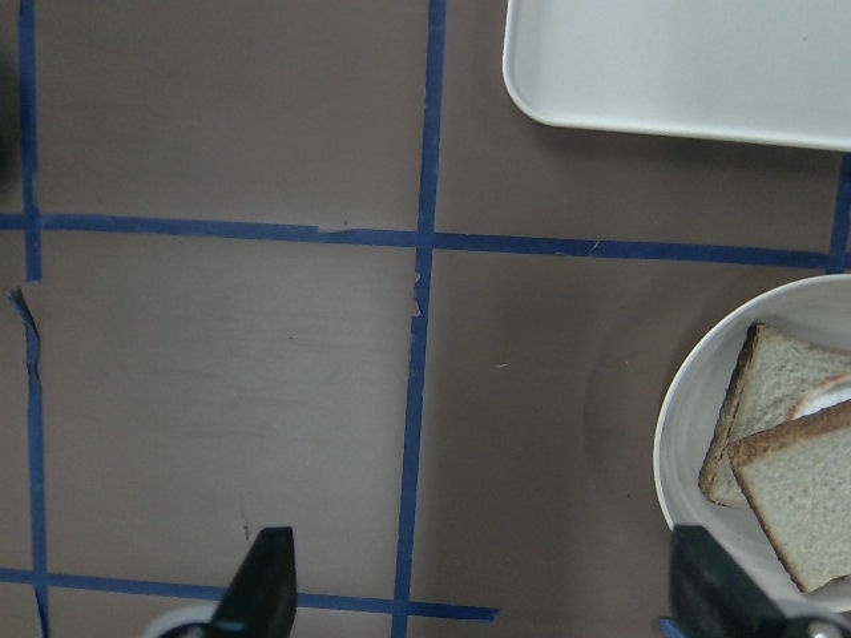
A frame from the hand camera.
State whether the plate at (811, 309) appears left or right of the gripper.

right

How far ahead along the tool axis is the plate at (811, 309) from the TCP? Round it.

roughly 17 cm

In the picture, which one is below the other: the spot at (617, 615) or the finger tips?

the spot at (617, 615)

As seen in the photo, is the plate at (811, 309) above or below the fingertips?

above

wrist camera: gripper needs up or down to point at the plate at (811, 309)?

up

